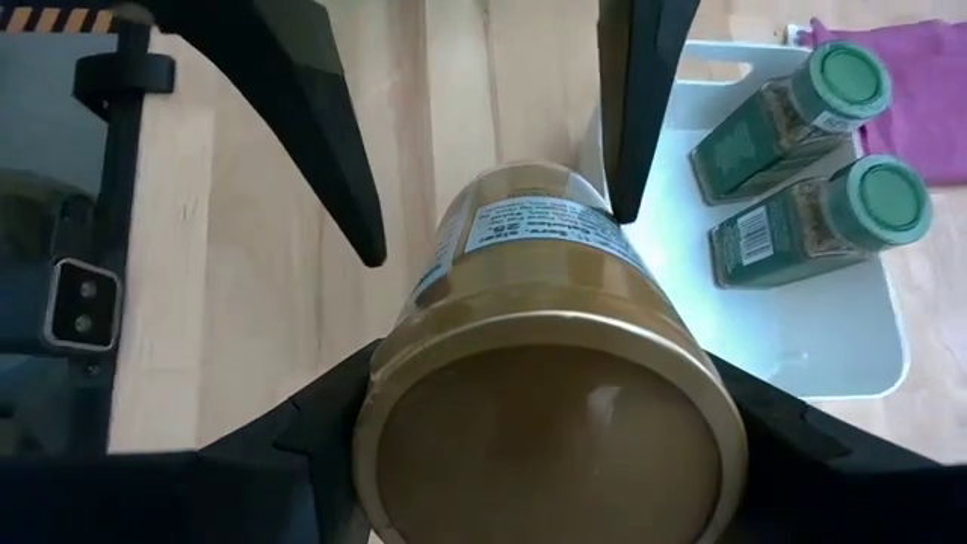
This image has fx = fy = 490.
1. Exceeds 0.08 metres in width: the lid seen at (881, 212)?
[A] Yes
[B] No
B
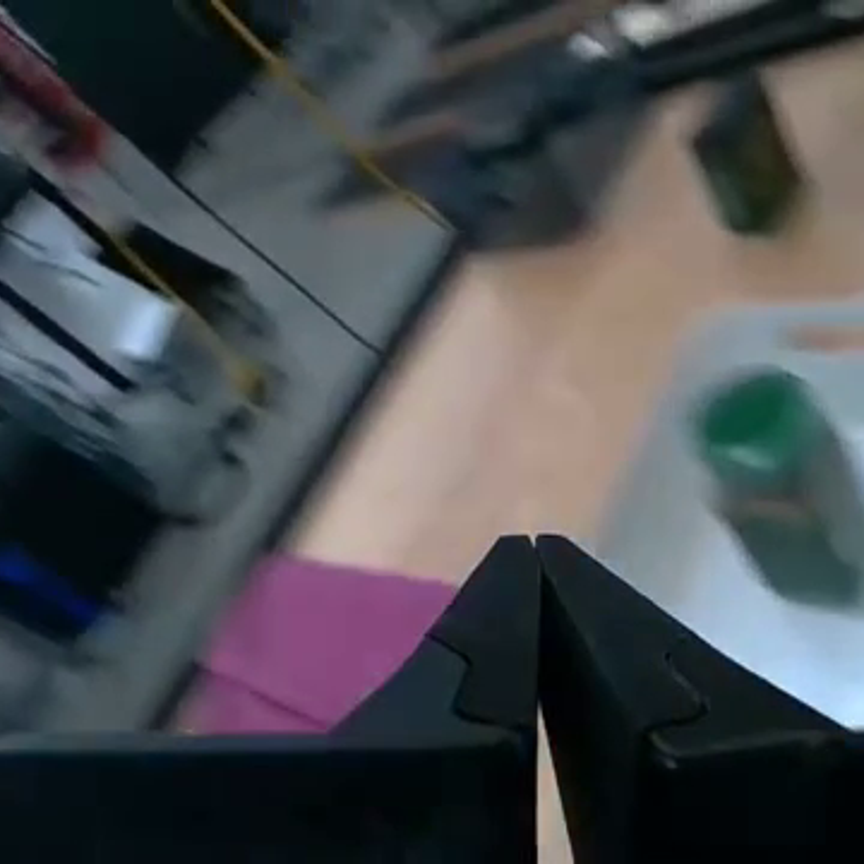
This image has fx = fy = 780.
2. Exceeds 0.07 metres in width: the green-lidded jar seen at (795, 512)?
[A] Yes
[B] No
B
